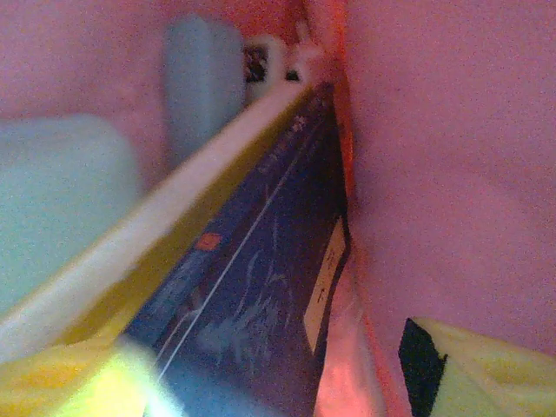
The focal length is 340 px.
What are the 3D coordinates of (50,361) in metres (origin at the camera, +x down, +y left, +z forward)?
(0.032, 0.047, 0.072)

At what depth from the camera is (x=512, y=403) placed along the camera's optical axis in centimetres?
5.4

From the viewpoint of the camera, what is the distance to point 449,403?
6.9 centimetres

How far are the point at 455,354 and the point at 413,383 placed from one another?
22 mm

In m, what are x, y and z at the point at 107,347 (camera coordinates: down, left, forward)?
(0.031, 0.038, 0.077)

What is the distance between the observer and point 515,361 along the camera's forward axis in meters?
0.069

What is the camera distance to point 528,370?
6.7 cm

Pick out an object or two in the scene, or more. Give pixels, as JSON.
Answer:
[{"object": "dark blue book", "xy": [261, 287]}]

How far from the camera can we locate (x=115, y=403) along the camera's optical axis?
0.073 metres

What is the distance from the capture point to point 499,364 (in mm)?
71

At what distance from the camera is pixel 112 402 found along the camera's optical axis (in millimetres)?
72

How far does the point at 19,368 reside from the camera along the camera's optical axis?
6.9cm
